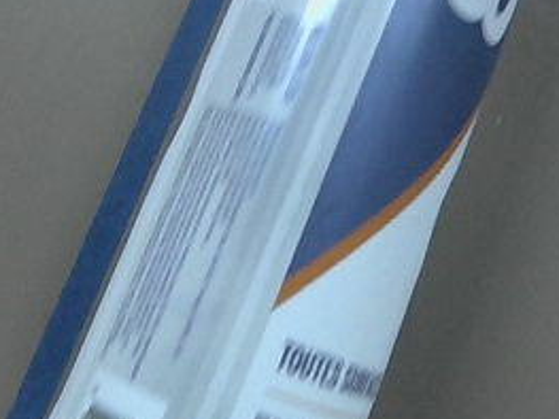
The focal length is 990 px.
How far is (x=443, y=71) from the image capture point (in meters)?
0.235

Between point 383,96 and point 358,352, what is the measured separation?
6.0cm

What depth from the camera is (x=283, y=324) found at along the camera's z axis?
0.746 ft

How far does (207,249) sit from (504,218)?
0.364 ft

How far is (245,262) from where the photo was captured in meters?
0.229

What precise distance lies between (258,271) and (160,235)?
29 mm

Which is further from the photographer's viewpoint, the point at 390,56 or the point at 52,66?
the point at 52,66

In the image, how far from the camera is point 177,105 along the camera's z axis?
0.312m

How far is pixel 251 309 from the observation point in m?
0.227

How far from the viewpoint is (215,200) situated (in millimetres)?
234

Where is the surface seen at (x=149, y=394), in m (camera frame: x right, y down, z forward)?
(-0.029, 0.042, 0.231)

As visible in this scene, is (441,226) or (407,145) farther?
(441,226)

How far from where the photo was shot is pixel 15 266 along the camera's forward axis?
1.014 ft

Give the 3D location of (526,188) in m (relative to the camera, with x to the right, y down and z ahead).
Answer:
(0.077, -0.006, 0.303)

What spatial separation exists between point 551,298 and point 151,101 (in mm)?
138

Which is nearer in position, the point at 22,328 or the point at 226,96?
the point at 226,96

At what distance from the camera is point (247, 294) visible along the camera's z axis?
228mm

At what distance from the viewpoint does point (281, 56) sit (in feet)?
0.770

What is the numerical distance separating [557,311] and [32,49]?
0.183 meters

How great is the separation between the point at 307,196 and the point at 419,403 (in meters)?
0.098

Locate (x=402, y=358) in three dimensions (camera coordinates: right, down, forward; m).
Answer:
(0.037, 0.045, 0.300)
